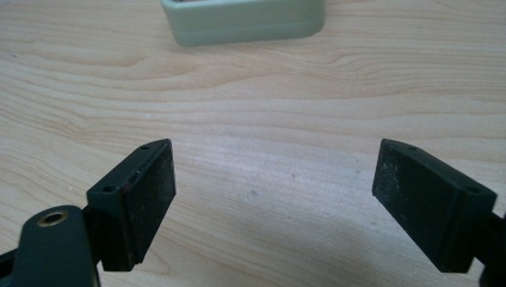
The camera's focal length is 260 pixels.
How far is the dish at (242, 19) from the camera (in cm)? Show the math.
Physical size ≈ 11.6 cm
Edges: (170, 23), (324, 23)
Apparent size = 324 − 170 = 154 px
Distance = focal length × physical size ÷ apparent size = 260 × 11.6 ÷ 154 = 19.6 cm
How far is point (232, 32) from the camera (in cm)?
19.6
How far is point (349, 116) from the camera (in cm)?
15.3
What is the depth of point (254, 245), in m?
0.123
